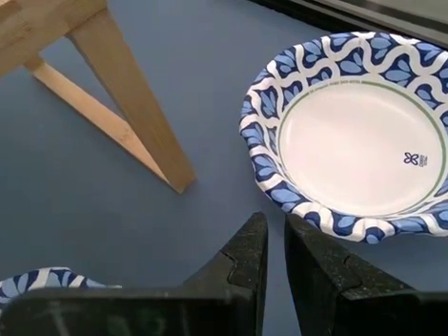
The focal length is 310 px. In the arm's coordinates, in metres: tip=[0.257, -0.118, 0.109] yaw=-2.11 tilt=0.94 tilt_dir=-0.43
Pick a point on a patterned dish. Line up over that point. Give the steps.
Patterned dish: pixel (378, 128)
Spot straight below the gripper: (291, 294)
Error right in the image ≈ 0.084 m
Error up in the image ≈ 0.129 m
Image right, in the arm's axes = (cos(yaw), sin(yaw)) = (cos(-2.11), sin(-2.11)) = (-0.513, -0.858)
Image up, in the arm's axes = (-sin(yaw), cos(yaw)) = (0.858, -0.513)
Move = error right × image right + error up × image up = 0.084 × (-0.513, -0.858) + 0.129 × (0.858, -0.513) = (0.068, -0.138) m
New position = tip + move = (0.257, -0.118) + (0.068, -0.138) = (0.325, -0.256) m
Length of the move = √(0.068² + (-0.138)²) = 0.154 m
Lined up already (within 0.02 m)? 0.154 ≥ 0.02, so no
